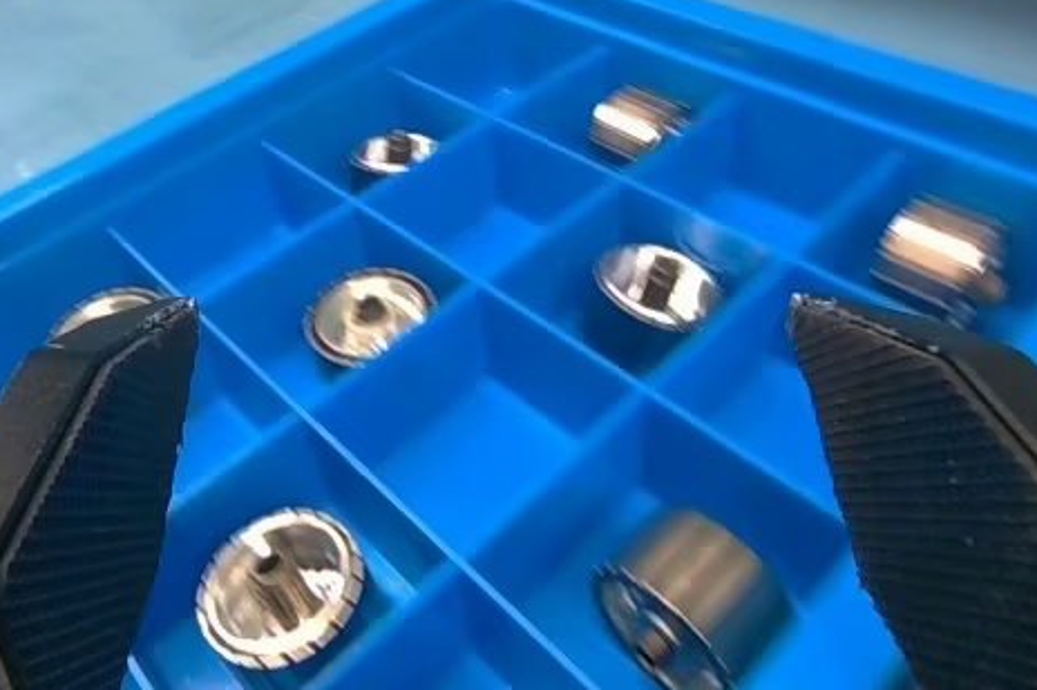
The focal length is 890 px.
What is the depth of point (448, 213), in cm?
27.8
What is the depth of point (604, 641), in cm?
18.7
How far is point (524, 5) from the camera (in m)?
0.316
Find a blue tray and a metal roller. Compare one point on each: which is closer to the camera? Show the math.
Blue tray: pixel (497, 454), depth ≈ 22.9 cm
Metal roller: pixel (689, 599), depth ≈ 16.2 cm
Compare the depths: 16.2 < 22.9
Closer to the camera: metal roller
